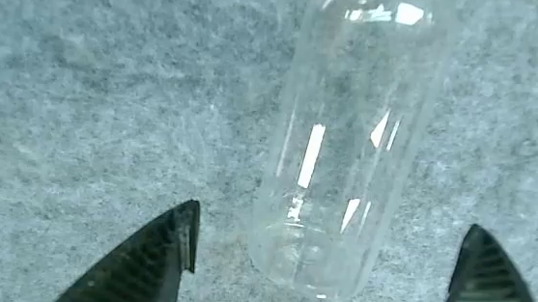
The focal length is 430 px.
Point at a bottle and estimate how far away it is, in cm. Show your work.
Location: (369, 64)
Opposite edges: (290, 73), (429, 115)
Size in pixels = √((429 - 290)² + (115 - 73)²) = 145 px
True size ≈ 5.1 cm
Depth = focal length · true size / size in pixels = 430 · 5.1 / 145 = 15.1 cm
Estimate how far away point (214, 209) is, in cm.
16.1
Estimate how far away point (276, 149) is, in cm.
15.4
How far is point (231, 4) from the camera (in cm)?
13.7
